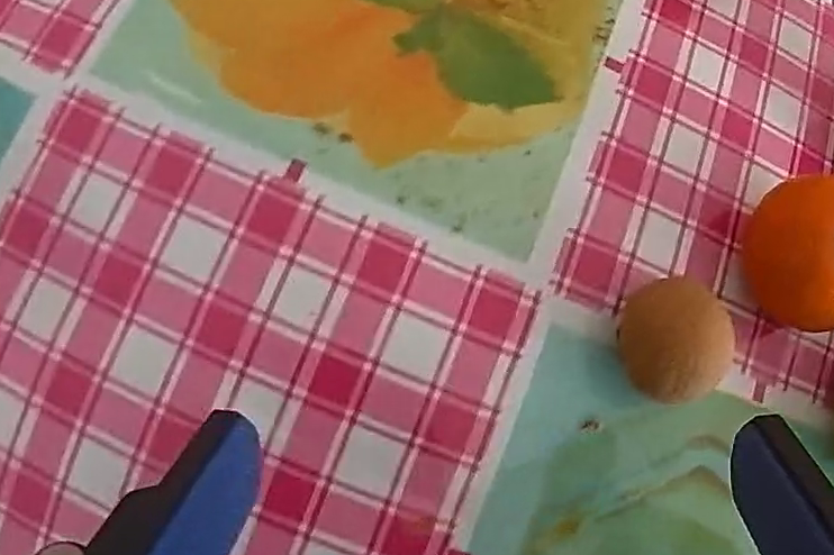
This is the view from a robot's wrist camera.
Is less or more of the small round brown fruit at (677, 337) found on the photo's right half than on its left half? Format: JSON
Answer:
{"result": "more"}
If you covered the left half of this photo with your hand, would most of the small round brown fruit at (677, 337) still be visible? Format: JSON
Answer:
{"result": "yes"}
